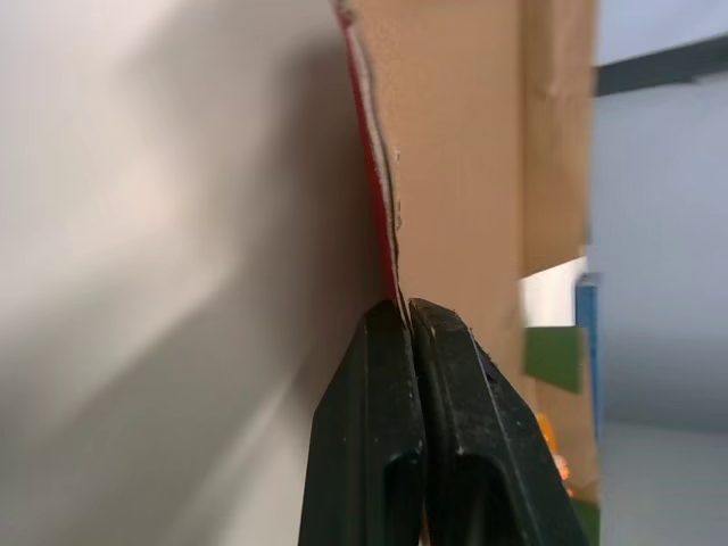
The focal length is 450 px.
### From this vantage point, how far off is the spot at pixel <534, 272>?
30.3 centimetres

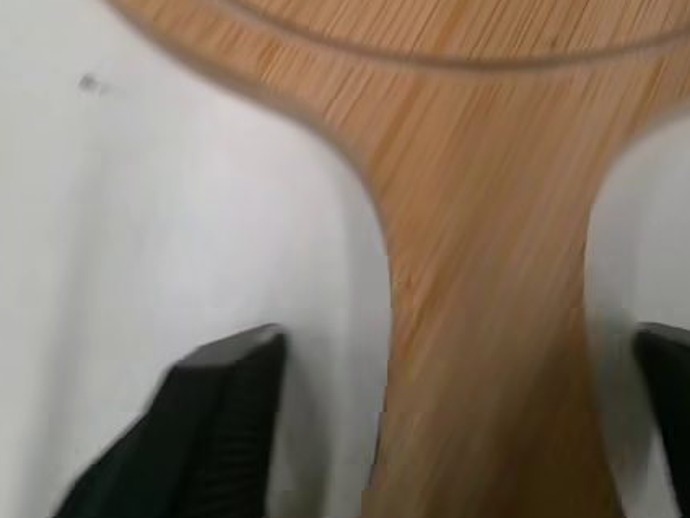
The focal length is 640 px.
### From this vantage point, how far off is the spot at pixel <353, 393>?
9.6 centimetres

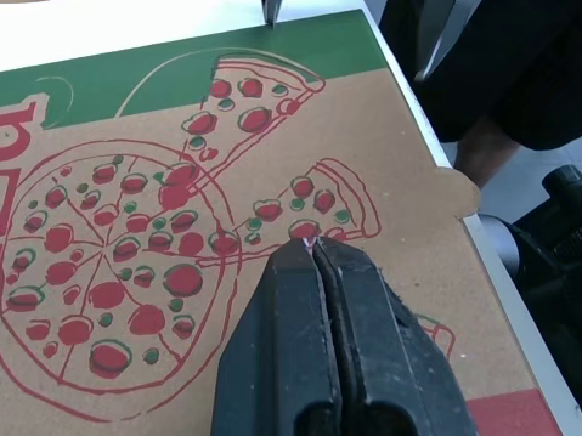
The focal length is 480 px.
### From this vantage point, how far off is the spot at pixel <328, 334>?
6.6 centimetres

